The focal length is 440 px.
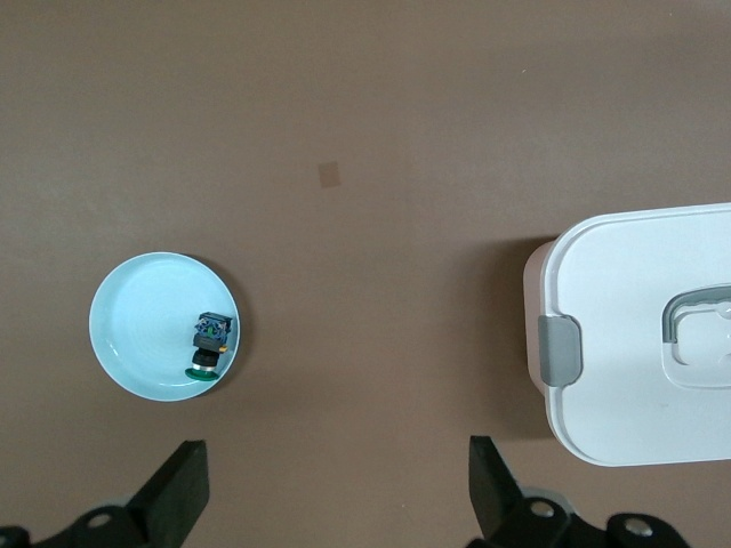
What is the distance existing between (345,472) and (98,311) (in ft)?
1.210

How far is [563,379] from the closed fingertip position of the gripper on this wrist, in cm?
29.9

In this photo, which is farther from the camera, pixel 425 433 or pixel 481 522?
pixel 425 433

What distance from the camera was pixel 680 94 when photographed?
0.521 meters

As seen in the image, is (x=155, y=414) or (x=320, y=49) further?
(x=155, y=414)

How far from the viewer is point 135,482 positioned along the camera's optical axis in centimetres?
57.3

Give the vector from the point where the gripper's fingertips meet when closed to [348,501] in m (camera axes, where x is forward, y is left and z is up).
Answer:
(0.406, 0.016, -0.226)

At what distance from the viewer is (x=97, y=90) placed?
20.99 inches

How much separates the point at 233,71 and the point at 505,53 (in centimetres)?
32.5

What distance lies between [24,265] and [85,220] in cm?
9.8

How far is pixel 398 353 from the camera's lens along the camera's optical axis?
55.3 cm

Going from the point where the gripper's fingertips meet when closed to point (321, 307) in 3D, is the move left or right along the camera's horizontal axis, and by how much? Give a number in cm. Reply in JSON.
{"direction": "left", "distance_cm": 4.9}

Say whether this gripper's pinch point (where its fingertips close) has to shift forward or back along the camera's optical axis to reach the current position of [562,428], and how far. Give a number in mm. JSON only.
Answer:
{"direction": "forward", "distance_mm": 240}

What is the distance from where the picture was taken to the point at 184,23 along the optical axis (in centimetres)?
52.5

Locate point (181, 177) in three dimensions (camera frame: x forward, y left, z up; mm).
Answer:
(540, 230, 124)

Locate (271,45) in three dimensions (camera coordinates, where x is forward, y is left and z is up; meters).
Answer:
(0.525, 0.117, 0.280)

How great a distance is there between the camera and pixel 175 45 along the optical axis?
0.527m

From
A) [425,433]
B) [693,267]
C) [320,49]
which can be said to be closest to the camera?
[693,267]

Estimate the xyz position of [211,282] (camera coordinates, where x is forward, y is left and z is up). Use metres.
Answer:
(0.546, 0.194, -0.004)

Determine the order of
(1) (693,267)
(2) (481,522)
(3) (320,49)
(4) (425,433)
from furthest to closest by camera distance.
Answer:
(4) (425,433) → (3) (320,49) → (1) (693,267) → (2) (481,522)

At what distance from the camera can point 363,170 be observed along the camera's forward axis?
535mm

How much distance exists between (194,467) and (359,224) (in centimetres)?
42.3

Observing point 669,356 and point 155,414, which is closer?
point 669,356

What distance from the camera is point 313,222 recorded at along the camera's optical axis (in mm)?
542

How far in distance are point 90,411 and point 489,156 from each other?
0.597 metres

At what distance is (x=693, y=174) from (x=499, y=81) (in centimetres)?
25.9

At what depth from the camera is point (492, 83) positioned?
1.721 ft
